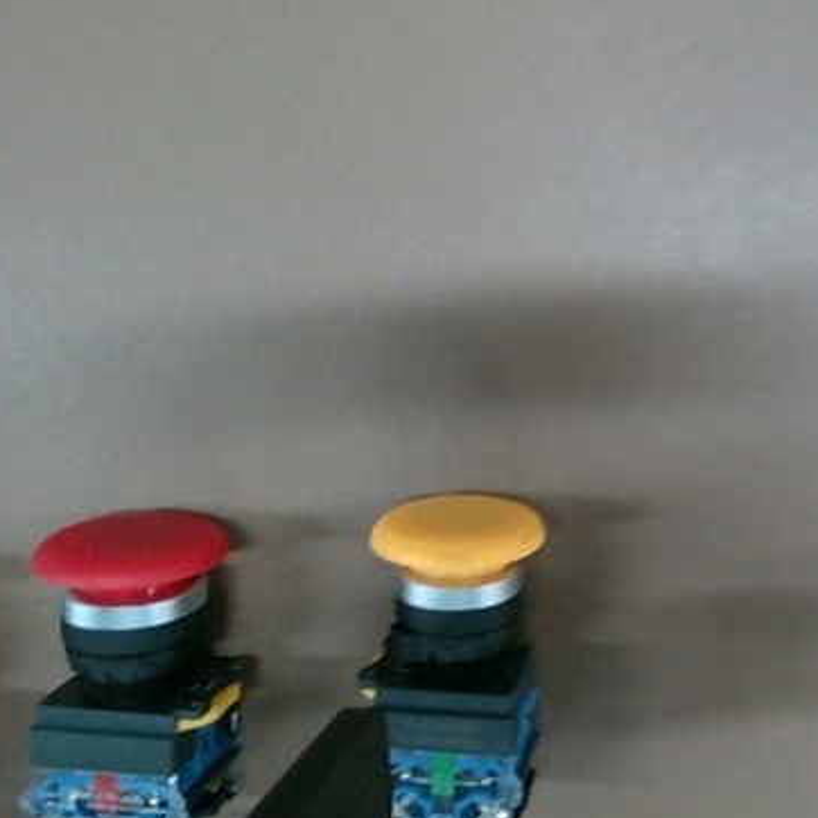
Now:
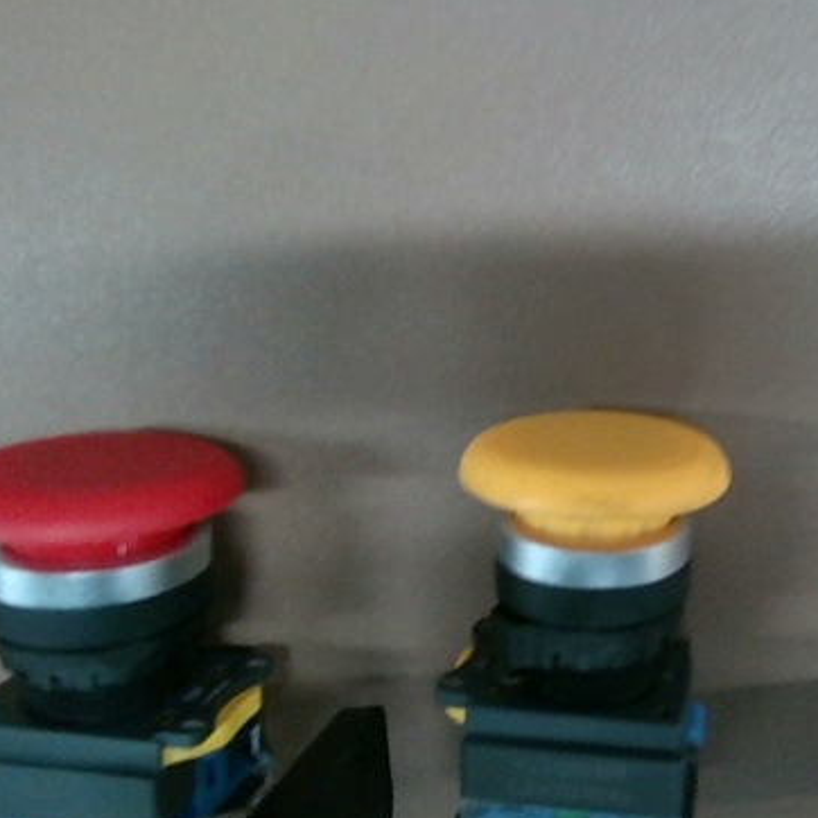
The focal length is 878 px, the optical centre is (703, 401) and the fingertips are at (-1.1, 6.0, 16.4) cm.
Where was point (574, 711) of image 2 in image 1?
[444, 689]
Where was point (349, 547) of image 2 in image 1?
[301, 587]
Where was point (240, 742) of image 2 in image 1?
[225, 720]
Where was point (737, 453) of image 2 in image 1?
[559, 519]
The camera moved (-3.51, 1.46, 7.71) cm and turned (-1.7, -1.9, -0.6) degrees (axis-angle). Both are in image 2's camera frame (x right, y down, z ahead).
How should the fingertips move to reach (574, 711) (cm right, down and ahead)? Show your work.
Match in image 1: (444, 689)
Lens distortion: small
Corrected for the turn = (444, 689) rotated by (1.7, 1.9, 0.6) degrees = (475, 655)
Disparity in x = 475 - 574 = -99 px
Pixels from centre = 475 - 703 = -228 px
Depth = (focal length * move right - pixels from centre * move ahead) / disparity = (878 * (-3.51) - (-228) * 7.71) / (-99) = (-3081.78 - (-1757.88)) / (-99) = -1323.9 / (-99) = 13.4 cm
Right of the camera = (x - centre x) * depth / focal length = (574 - 703) * 13.4 / 878 = -2.0 cm
Down from the camera = (y - centre y) * depth / focal length = (711 - 401) * 13.4 / 878 = 4.7 cm
Offset = (right, down, depth) - fingertips = (-2.0, 4.7, 13.4) - (-1.1, 6.0, 16.4) = (-0.9, -1.3, -3.0) cm
Between the fingers? maybe
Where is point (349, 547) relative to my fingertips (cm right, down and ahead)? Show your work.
Match in image 1: (301, 587)
Lens distortion: small, but there's too little parallax to triangulate reliably
Estimated depth ≈ 15.1 cm
Right of the camera = (x - centre x) * depth / focal length = (349 - 703) * 15.1 / 878 = -6.1 cm
Down from the camera = (y - centre y) * depth / focal length = (547 - 401) * 15.1 / 878 = 2.5 cm
Offset = (right, down, depth) - fingertips = (-6.1, 2.5, 15.1) - (-1.1, 6.0, 16.4) = (-5.0, -3.5, -1.3) cm
Between the fingers? no
